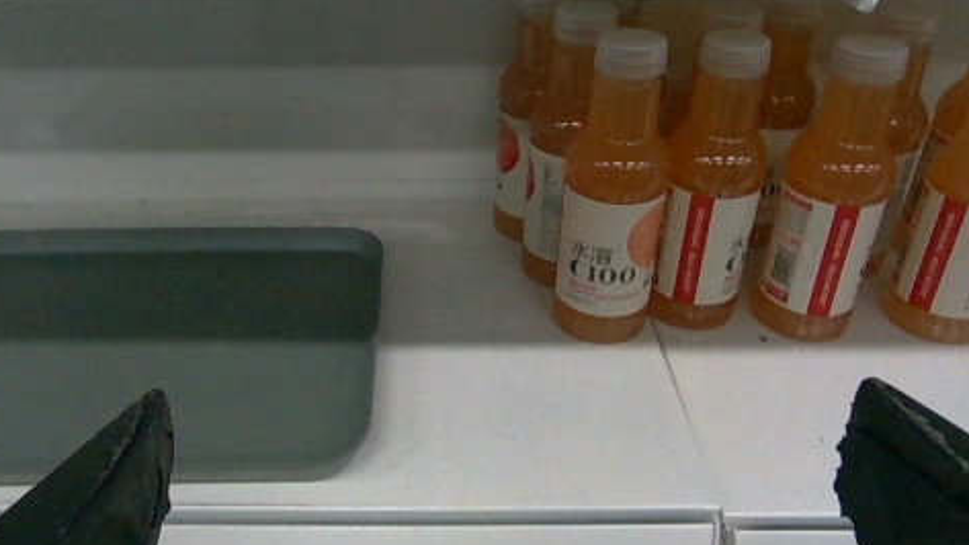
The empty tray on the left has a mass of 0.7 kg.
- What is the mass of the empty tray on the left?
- The mass of the empty tray is 0.7 kg.
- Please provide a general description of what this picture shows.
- A grey-green tray and a group of bottles containing an orange liquid rest on a white surface, with dark gripper fingers visible at the lower edges.
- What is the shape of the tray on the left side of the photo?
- Rectangular with rounded corners
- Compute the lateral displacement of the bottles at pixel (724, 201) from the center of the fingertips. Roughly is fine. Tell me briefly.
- 17 cm to the right to line up with the bottles at pixel (724, 201).
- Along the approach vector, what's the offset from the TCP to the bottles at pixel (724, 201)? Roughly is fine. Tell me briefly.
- Close to 37 cm.
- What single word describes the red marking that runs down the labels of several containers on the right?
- Stripe
